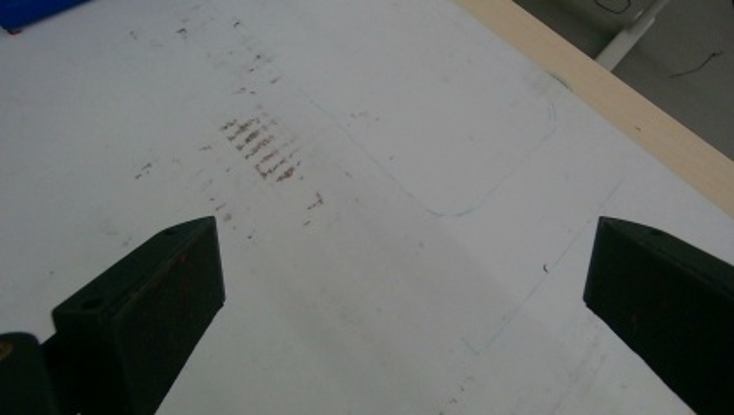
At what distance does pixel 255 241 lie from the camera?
26.9cm

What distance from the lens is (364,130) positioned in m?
0.32

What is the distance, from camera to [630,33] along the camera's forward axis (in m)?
1.21

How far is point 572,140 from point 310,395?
0.985 feet

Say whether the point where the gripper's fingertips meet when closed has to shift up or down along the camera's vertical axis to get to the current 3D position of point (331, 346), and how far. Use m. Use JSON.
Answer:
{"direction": "down", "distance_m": 0.085}

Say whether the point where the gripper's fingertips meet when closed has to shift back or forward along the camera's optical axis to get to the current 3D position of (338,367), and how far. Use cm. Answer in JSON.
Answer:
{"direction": "forward", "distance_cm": 12.8}

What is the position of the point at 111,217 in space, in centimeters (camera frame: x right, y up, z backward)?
(-18.1, -0.7, -26.6)

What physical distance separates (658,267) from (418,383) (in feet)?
0.65

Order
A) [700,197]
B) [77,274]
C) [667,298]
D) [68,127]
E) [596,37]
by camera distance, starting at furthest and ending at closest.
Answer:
1. [596,37]
2. [700,197]
3. [68,127]
4. [77,274]
5. [667,298]

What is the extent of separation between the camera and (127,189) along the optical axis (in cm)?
27.5

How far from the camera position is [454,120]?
0.33m

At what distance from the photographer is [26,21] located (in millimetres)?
324

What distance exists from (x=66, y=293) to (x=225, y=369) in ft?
0.38

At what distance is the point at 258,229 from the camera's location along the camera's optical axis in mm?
273

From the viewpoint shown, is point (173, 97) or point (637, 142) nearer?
point (173, 97)

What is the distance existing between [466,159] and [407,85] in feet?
0.29

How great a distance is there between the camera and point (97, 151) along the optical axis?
286mm

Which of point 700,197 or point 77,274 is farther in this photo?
point 700,197

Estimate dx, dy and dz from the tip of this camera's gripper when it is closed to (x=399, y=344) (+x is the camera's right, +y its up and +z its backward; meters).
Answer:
(0.013, -0.085, -0.137)

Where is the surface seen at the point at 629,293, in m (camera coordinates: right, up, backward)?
(0.056, -0.018, -0.079)

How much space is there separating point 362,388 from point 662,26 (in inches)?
69.08

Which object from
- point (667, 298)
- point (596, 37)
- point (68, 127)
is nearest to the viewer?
point (667, 298)

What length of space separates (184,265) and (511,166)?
0.29 metres

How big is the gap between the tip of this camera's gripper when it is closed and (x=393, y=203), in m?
0.18

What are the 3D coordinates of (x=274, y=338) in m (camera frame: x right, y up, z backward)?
(-0.060, -0.085, -0.243)

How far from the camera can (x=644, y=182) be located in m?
0.33

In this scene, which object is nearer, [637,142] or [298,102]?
[298,102]
